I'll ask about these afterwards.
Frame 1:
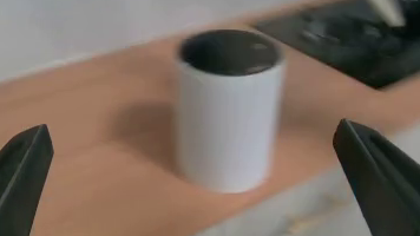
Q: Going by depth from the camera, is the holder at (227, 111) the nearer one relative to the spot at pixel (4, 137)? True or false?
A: True
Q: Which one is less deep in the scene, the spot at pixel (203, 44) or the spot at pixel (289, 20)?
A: spot at pixel (203, 44)
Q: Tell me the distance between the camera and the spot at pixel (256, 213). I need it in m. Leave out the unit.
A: 0.630
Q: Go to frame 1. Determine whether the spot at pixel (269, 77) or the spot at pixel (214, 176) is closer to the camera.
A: spot at pixel (269, 77)
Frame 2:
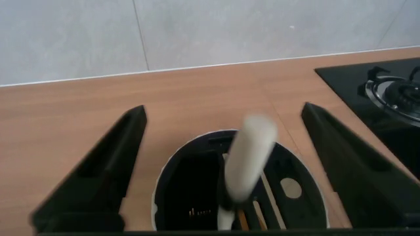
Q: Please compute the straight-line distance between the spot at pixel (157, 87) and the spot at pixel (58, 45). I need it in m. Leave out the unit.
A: 0.280
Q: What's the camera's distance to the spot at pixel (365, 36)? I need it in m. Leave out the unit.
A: 0.752
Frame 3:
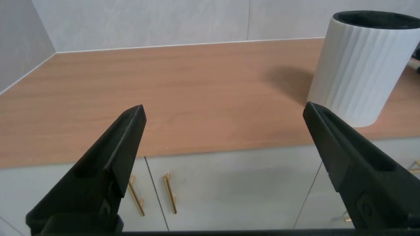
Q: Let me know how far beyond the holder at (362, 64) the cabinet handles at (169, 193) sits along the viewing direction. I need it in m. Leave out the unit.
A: 0.103
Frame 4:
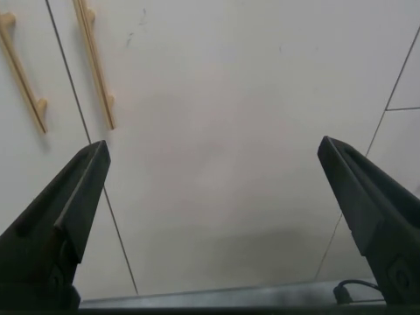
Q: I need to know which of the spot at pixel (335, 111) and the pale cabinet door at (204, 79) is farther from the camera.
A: spot at pixel (335, 111)
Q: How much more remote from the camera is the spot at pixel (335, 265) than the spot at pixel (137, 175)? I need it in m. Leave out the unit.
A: 0.252
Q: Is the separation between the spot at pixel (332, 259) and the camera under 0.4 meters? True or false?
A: False
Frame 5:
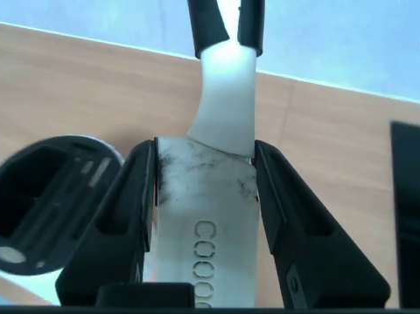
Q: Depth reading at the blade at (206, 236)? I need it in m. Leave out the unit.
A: 0.122
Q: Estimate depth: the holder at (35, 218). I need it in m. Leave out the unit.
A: 0.271
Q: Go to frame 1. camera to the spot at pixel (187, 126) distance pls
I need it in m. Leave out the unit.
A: 0.551
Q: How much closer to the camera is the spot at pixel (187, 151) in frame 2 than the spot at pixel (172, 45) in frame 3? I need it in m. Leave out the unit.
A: 0.686
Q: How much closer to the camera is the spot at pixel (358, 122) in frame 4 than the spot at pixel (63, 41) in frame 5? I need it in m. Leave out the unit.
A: 0.344
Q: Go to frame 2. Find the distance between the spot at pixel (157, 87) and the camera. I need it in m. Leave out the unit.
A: 0.602
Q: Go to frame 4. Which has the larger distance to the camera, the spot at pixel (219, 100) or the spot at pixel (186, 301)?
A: spot at pixel (186, 301)
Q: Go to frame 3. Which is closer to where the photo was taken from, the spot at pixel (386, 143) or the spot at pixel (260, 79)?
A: spot at pixel (386, 143)
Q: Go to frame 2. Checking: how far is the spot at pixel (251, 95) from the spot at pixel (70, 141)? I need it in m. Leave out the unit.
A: 0.452
